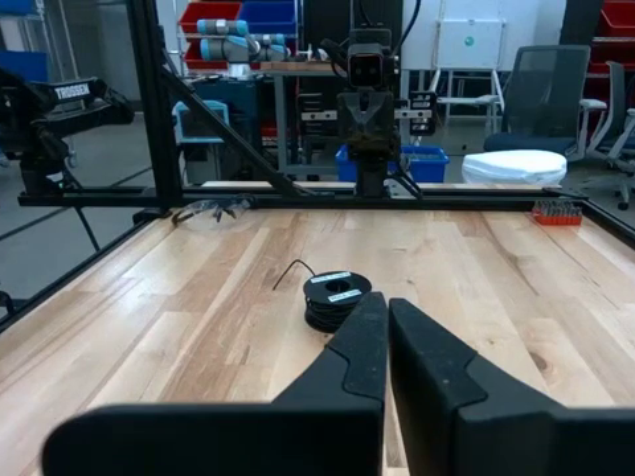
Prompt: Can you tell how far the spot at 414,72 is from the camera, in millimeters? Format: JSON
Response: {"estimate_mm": 4749}

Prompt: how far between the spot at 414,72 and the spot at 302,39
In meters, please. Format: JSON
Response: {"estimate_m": 1.661}

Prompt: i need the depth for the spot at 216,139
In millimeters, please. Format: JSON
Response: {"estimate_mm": 2616}

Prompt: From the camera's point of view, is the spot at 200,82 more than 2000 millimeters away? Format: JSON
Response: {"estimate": true}

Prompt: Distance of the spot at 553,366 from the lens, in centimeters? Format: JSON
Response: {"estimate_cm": 34.7}

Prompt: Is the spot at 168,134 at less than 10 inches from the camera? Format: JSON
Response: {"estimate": false}

